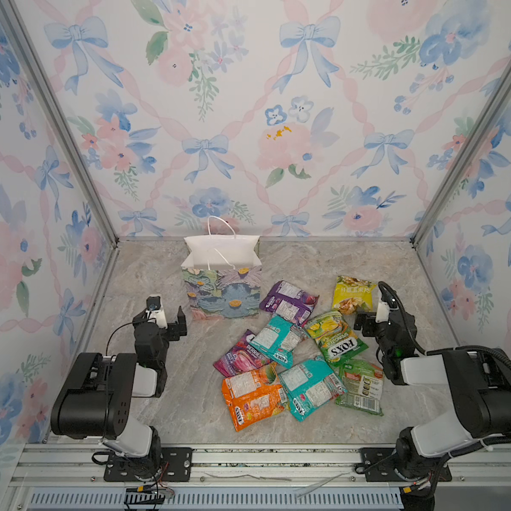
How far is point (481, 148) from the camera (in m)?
0.939
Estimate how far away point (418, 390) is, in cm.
87.3
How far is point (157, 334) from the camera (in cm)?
71.9
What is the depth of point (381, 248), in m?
1.209
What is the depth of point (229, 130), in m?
0.949
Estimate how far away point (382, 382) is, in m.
0.877
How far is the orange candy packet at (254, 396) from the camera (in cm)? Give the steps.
Endpoints: (226, 406), (281, 385)
Physical size ≈ 15.1 cm
Size in pixels = √((281 - 226)² + (406 - 385)²) = 59 px
Focal length ≈ 320 px
Depth = focal length · physical size / size in pixels = 320 · 15.1 / 59 = 81.9 cm
